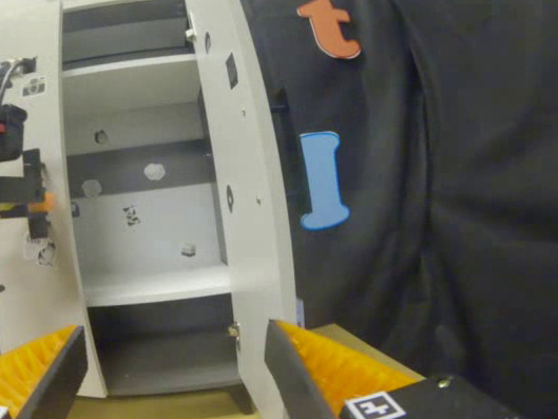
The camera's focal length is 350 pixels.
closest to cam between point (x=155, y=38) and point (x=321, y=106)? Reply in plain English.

It looks like point (x=155, y=38) is nearer.

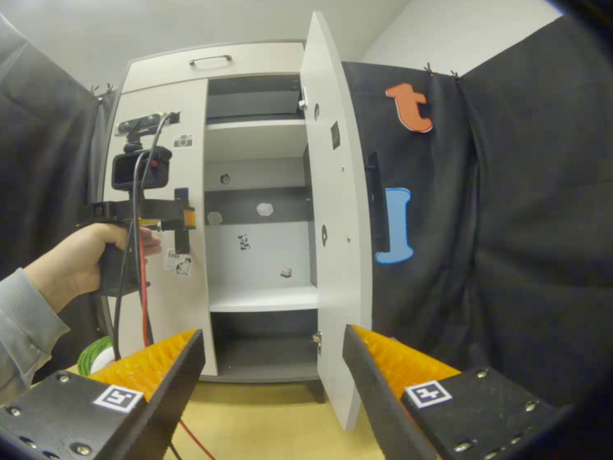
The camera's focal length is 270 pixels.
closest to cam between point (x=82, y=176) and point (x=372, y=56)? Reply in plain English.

It looks like point (x=82, y=176) is nearer.

